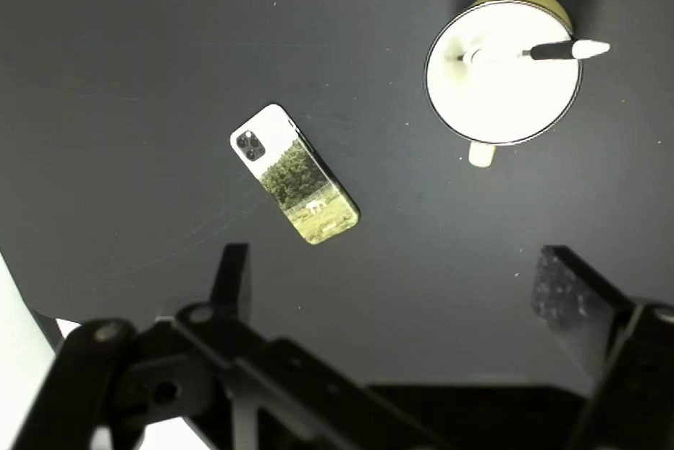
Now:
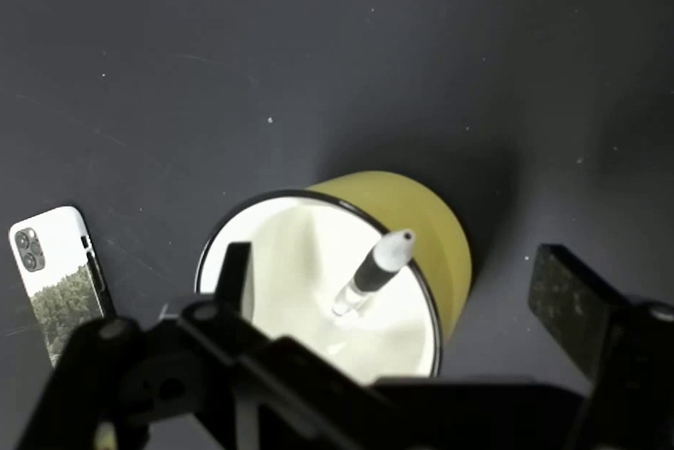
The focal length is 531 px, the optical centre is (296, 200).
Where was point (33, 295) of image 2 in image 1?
[261, 176]
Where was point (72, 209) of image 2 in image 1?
[274, 105]
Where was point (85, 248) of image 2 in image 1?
[293, 127]
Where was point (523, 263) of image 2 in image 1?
[602, 11]
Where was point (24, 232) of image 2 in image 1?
[243, 135]
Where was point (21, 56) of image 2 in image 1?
[204, 15]
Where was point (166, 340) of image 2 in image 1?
on the gripper
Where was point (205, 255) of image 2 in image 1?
[428, 64]
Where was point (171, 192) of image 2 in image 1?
[347, 64]
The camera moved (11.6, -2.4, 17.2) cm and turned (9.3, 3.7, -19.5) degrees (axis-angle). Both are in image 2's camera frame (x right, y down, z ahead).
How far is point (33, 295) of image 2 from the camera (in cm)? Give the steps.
Match in image 1: (261, 176)
Lens distortion: small
With the camera's turn undone = (261, 176) rotated by (-9.3, -3.7, 19.5) degrees = (222, 245)
Parallax in x = 222 - 33 = 189 px
Pixels from centre = 222 - 296 = -74 px
Depth = (focal length * move right - pixels from centre * move ahead) / parallax = (531 * 11.6 - (-74) * 17.2) / 189 = (6159.6 - (-1272.8)) / 189 = 7432.4 / 189 = 39.3 cm
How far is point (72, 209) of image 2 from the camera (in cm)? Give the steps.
Match in image 1: (274, 105)
Lens distortion: small
With the camera's turn undone = (274, 105) rotated by (-9.3, -3.7, 19.5) degrees = (259, 183)
Parallax in x = 259 - 72 = 187 px
Pixels from centre = 259 - 296 = -37 px
Depth = (focal length * move right - pixels from centre * move ahead) / parallax = (531 * 11.6 - (-37) * 17.2) / 187 = (6159.6 - (-636.4)) / 187 = 6796 / 187 = 36.3 cm
